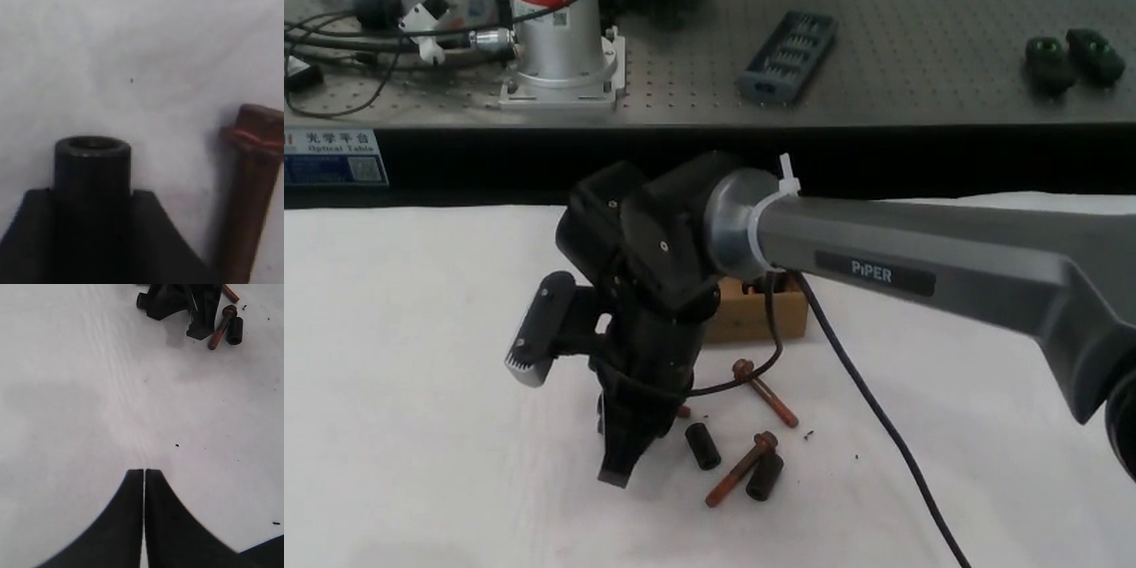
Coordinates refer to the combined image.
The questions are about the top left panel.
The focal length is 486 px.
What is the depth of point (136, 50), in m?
0.117
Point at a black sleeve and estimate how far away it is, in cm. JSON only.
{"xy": [92, 219], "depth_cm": 10.1}
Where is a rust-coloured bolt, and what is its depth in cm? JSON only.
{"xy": [257, 199], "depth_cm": 11.2}
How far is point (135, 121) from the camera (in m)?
0.119
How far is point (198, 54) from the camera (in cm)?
11.9
